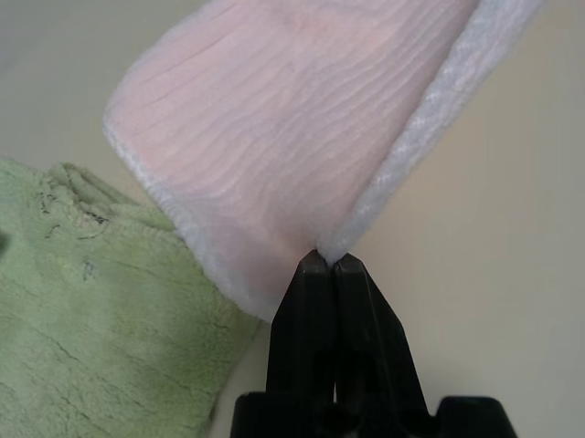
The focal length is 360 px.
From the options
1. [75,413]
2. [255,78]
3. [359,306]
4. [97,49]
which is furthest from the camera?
[97,49]

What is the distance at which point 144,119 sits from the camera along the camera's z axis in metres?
0.21

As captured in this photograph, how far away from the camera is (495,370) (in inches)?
6.25

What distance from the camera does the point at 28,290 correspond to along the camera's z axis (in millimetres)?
167

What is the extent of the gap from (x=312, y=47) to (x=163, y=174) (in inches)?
4.23

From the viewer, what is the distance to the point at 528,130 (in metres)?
0.19

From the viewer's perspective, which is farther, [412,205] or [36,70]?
[36,70]

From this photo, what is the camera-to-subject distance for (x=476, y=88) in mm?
189

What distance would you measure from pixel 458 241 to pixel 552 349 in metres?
0.06

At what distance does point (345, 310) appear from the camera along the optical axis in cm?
8.4

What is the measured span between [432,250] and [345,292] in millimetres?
108

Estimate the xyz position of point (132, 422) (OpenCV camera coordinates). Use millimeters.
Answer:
(-64, 81, 145)

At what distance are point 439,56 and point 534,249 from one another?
109mm

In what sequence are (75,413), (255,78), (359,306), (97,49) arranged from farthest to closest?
(97,49), (255,78), (75,413), (359,306)

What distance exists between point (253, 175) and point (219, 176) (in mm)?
18

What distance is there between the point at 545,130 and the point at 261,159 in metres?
0.15

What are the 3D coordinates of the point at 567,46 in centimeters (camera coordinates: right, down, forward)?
(15.4, -10.0, 20.0)

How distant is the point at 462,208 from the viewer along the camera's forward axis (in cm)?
18.5

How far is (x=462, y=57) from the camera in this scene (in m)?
0.19

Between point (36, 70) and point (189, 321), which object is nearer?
point (189, 321)

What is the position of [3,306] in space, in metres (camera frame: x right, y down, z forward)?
(-0.135, 0.038, 0.167)

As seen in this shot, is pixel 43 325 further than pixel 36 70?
No

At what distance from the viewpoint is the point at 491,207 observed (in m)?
0.18
